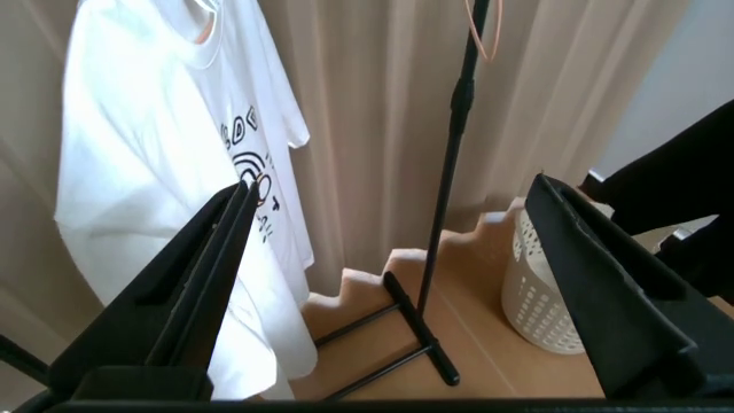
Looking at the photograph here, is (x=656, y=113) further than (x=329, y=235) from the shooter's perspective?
Yes

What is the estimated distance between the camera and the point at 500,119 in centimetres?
102.9

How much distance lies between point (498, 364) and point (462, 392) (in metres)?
0.14

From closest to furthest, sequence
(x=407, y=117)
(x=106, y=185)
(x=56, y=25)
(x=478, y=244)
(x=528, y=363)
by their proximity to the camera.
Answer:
1. (x=106, y=185)
2. (x=56, y=25)
3. (x=407, y=117)
4. (x=528, y=363)
5. (x=478, y=244)

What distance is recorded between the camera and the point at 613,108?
4.263 ft

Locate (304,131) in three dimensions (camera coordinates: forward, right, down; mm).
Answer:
(709, -112, -139)

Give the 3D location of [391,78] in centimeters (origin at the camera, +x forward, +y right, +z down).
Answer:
(75.3, 5.5, -25.3)

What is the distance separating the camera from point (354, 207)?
105.0 centimetres

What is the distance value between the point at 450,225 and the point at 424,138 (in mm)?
472

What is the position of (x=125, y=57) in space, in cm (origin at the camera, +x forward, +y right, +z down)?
(24.0, -15.4, -9.5)

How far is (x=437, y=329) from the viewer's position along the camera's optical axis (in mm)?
1178

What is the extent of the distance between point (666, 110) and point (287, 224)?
1.29m

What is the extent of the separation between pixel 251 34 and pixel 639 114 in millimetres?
1357

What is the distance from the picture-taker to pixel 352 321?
1.21 m

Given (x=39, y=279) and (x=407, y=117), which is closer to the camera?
(x=39, y=279)

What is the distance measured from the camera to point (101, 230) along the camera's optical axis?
0.721ft

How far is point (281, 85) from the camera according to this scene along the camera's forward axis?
2.065 feet

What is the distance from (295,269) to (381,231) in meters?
0.37

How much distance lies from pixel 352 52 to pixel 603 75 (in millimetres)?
889

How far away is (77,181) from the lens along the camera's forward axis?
20.5cm

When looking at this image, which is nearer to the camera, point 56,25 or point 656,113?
point 56,25

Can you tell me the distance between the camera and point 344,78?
2.459 ft

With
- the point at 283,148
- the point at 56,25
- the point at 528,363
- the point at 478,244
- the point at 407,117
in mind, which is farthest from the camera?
the point at 478,244
